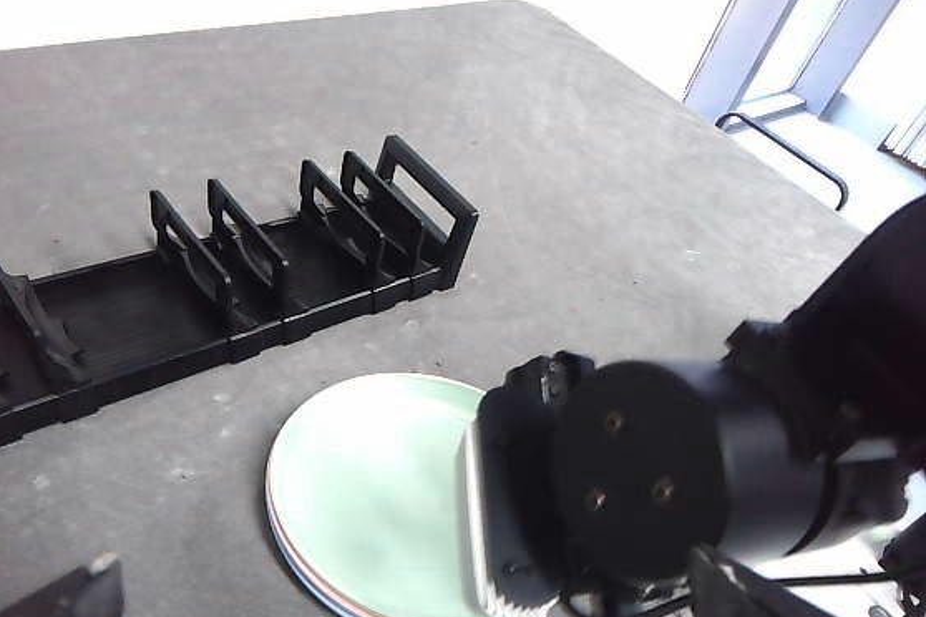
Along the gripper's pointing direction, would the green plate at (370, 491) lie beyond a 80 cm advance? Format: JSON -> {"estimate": false}
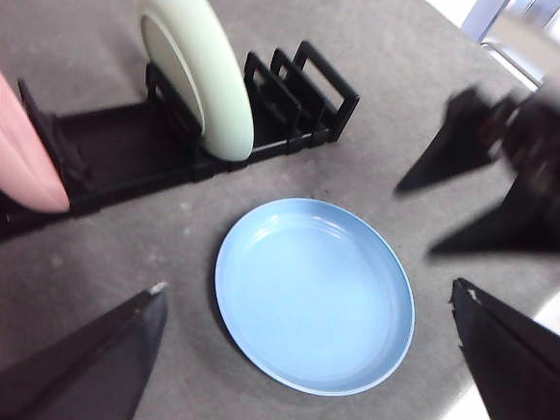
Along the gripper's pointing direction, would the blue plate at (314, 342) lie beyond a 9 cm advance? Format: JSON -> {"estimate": true}
